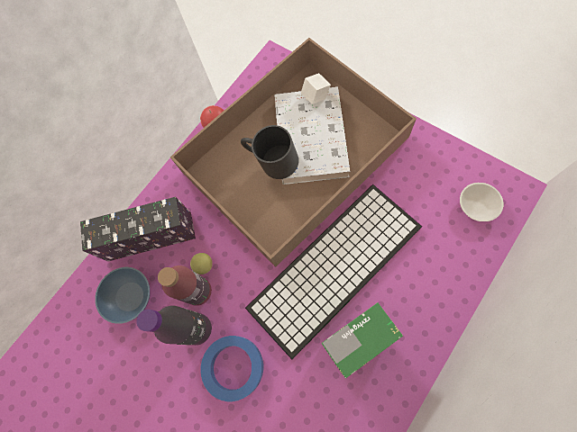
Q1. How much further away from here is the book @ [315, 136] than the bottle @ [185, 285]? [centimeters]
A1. 17.8

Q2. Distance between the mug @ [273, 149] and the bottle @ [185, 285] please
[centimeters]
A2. 33.8

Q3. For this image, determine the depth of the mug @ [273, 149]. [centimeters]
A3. 85.1

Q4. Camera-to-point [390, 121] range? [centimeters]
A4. 87.7

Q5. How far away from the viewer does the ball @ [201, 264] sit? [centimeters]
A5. 78.3

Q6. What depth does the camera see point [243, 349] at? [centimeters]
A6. 74.2

